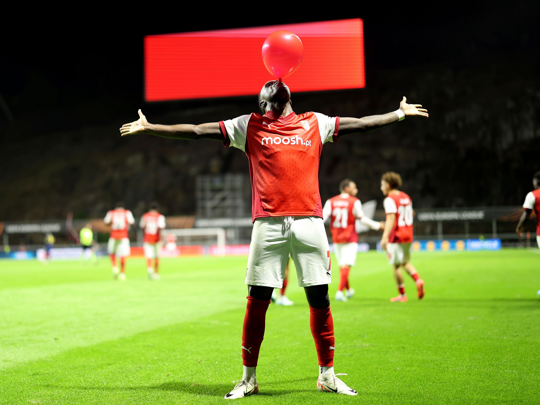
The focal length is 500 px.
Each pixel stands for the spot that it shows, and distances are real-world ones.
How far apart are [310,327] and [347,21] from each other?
94.5 ft

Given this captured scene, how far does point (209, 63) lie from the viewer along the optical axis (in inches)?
1015

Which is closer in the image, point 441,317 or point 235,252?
point 441,317

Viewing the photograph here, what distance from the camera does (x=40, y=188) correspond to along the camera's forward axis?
176 ft

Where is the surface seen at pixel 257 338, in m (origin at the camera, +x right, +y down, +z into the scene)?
(-0.09, 0.95, 3.54)

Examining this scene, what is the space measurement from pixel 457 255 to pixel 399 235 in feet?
56.7

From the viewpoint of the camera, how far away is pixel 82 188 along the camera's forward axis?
2090 inches

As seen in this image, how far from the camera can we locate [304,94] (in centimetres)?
4932

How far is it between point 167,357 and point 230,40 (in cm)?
2393

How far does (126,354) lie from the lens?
490 cm

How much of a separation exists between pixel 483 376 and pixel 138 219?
153 ft

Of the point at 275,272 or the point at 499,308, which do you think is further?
the point at 499,308

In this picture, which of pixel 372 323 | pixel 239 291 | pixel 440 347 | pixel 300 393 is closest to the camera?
pixel 300 393

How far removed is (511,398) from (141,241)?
118 ft

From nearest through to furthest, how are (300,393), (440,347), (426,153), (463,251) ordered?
(300,393) < (440,347) < (463,251) < (426,153)

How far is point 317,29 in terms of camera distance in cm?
2893

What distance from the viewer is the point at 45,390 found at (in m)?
3.65

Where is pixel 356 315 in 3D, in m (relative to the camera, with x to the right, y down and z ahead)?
(1.23, 1.61, 7.16)

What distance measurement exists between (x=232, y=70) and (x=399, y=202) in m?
19.0

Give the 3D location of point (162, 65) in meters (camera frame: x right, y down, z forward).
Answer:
(-5.40, -6.90, 25.56)

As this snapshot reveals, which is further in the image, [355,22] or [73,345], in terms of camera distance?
[355,22]

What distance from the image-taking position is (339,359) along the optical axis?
4494 millimetres

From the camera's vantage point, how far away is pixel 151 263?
15.3 meters
